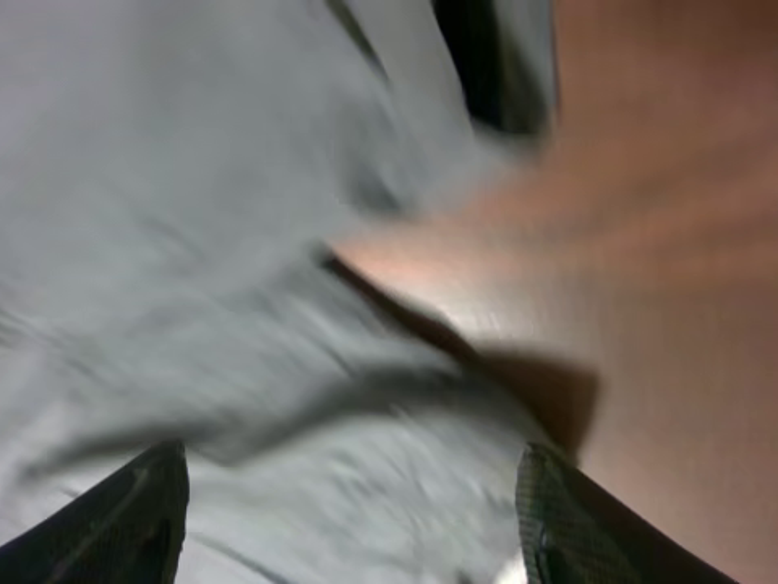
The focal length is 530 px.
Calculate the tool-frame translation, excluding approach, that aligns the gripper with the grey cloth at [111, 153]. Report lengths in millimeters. Go 114 mm left and 28 mm up.
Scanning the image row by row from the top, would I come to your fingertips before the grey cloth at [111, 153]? No.
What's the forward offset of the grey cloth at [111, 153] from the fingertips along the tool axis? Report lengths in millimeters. The grey cloth at [111, 153] is 175 mm ahead.
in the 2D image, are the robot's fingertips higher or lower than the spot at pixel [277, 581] In the 2D image, the robot's fingertips appear higher than the spot at pixel [277, 581].
